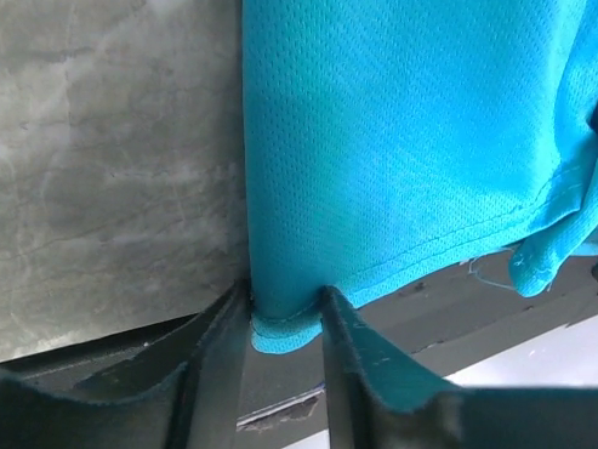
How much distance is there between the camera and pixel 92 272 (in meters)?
0.117

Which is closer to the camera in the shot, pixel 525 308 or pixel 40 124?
pixel 40 124

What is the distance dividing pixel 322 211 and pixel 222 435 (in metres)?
0.059

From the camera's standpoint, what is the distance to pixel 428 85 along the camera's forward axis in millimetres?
119

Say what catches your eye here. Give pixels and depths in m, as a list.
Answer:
- shirt (402,126): 0.124 m

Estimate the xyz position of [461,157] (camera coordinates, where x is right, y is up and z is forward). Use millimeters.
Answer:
(49, 20, 142)

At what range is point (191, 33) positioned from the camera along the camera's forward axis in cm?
9.0

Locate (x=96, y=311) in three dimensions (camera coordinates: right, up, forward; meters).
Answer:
(-0.054, -0.023, 0.126)

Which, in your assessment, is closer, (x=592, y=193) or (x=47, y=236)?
(x=47, y=236)

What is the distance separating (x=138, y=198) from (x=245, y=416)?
0.404 ft

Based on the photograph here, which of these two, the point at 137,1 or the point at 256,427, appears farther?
the point at 256,427

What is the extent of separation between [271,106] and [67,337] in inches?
3.31

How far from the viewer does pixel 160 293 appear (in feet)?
0.438

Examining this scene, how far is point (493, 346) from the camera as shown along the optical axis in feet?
1.005

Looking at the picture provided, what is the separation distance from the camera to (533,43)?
12.0 centimetres

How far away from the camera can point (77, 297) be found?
120mm

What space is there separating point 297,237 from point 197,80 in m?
0.048

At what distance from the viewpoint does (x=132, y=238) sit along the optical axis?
4.56 inches
